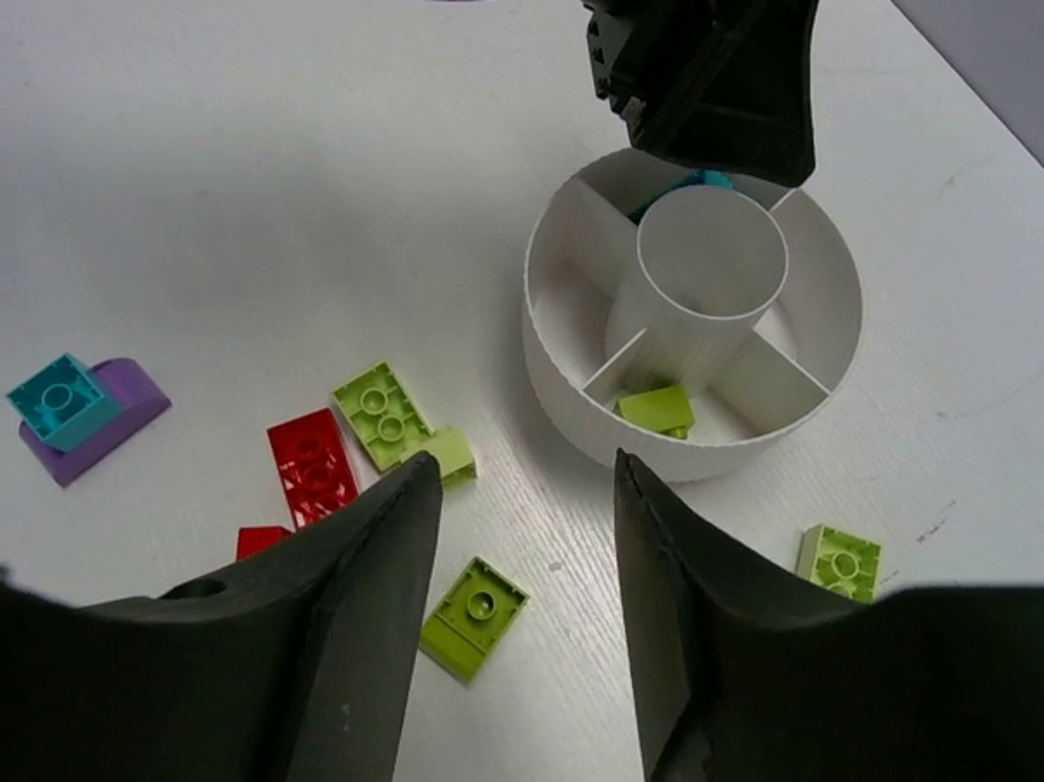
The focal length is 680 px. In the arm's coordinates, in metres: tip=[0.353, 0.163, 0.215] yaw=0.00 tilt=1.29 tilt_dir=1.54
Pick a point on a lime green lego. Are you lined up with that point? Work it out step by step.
Lime green lego: pixel (463, 630)
Going straight down, the gripper lands at: (507, 579)
Gap right in the image ≈ -0.019 m
Gap up in the image ≈ -0.022 m
Image right, in the arm's axes = (cos(yaw), sin(yaw)) = (cos(0.00), sin(0.00)) = (1.000, 0.000)
Image up, in the arm's axes = (-sin(yaw), cos(yaw)) = (0.000, 1.000)
Move = gap right × image right + gap up × image up = -0.019 × (1.000, 0.000) + (-0.022) × (0.000, 1.000) = (-0.019, -0.022) m
New position = tip + move = (0.353, 0.163) + (-0.019, -0.022) = (0.334, 0.141) m
Length of the move = √((-0.019)² + (-0.022)²) = 0.029 m
Lined up (within 0.02 m)? 0.029 ≥ 0.02, so no
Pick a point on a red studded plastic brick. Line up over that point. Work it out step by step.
Red studded plastic brick: pixel (317, 478)
Going straight down, the gripper lands at: (507, 579)
Gap right in the image ≈ -0.092 m
Gap up in the image ≈ 0.047 m
Image right, in the arm's axes = (cos(yaw), sin(yaw)) = (cos(0.00), sin(0.00)) = (1.000, 0.000)
Image up, in the arm's axes = (-sin(yaw), cos(yaw)) = (0.000, 1.000)
Move = gap right × image right + gap up × image up = -0.092 × (1.000, 0.000) + 0.047 × (0.000, 1.000) = (-0.092, 0.047) m
New position = tip + move = (0.353, 0.163) + (-0.092, 0.047) = (0.261, 0.210) m
Length of the move = √((-0.092)² + 0.047²) = 0.103 m
Lined up already (within 0.02 m)? 0.103 ≥ 0.02, so no
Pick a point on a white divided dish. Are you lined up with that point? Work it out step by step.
White divided dish: pixel (729, 296)
Going straight down, the gripper lands at: (507, 579)
Gap right in the image ≈ 0.101 m
Gap up in the image ≈ 0.125 m
Image right, in the arm's axes = (cos(yaw), sin(yaw)) = (cos(0.00), sin(0.00)) = (1.000, 0.000)
Image up, in the arm's axes = (-sin(yaw), cos(yaw)) = (0.000, 1.000)
Move = gap right × image right + gap up × image up = 0.101 × (1.000, 0.000) + 0.125 × (0.000, 1.000) = (0.101, 0.125) m
New position = tip + move = (0.353, 0.163) + (0.101, 0.125) = (0.454, 0.288) m
Length of the move = √(0.101² + 0.125²) = 0.161 m
Lined up (within 0.02 m)? 0.161 ≥ 0.02, so no
